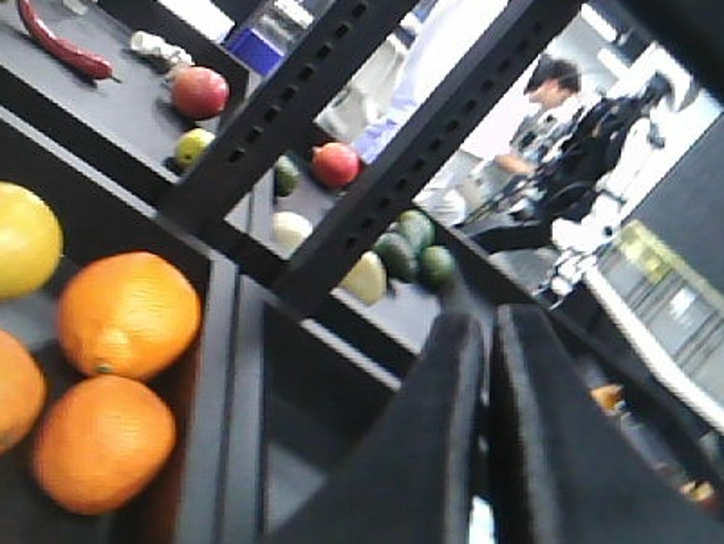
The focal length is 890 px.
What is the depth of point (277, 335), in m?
0.824
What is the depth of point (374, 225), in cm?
84.9
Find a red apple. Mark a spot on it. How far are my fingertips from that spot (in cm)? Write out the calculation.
Where the fingertips would meet: pixel (491, 366), depth ≈ 12.0 cm
Red apple: pixel (197, 85), depth ≈ 130.5 cm
Ahead = object depth − fingertip depth = 130.5 − 12.0 = 118.5 cm
Right of the fingertips ≈ -42.6 cm
Down from the fingertips ≈ -11.4 cm
Total distance = √(ahead² + right² + down²) = √(118.5² + (-42.6)² + (-11.4)²) = 126.4 cm
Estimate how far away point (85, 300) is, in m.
0.632
